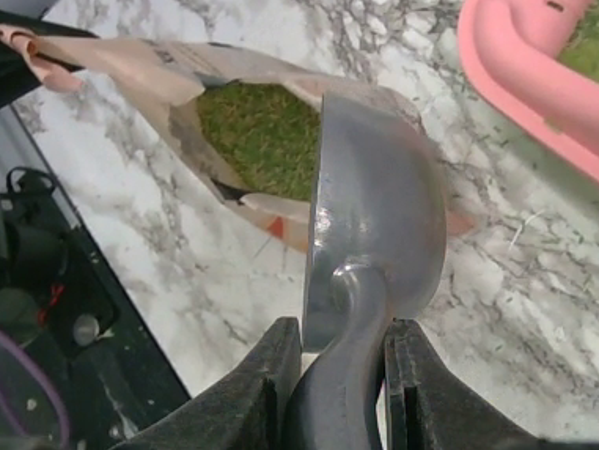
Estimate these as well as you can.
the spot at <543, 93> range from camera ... 36.2 centimeters
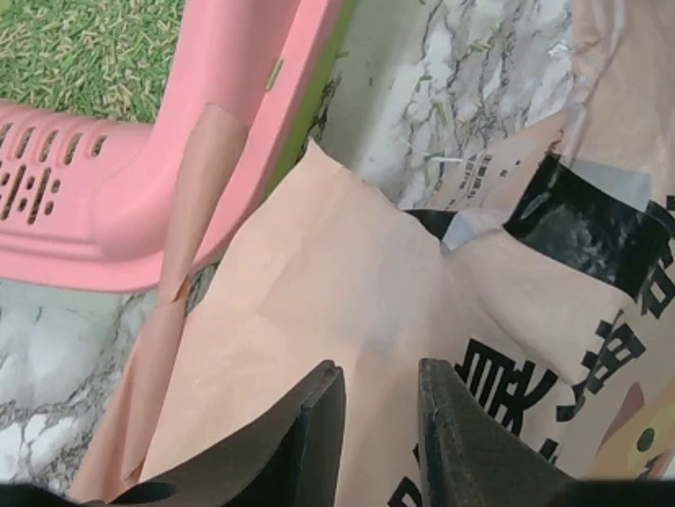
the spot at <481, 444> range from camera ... 8.9 centimeters
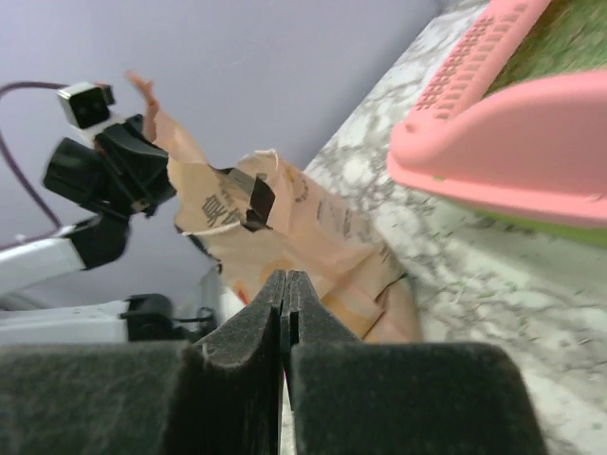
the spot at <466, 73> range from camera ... 35.1 centimeters
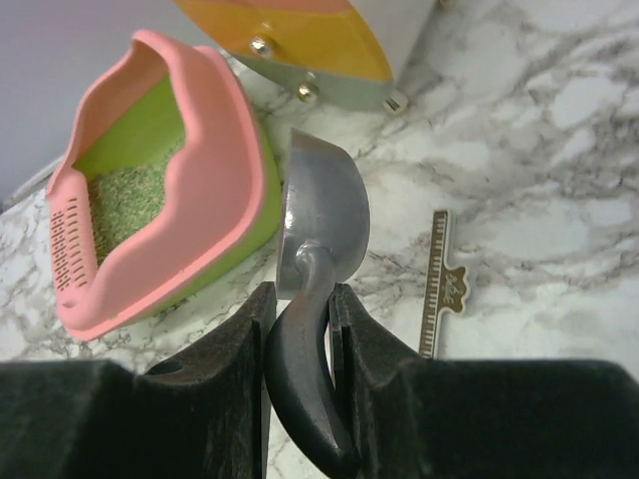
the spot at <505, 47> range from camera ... 38.0 centimeters
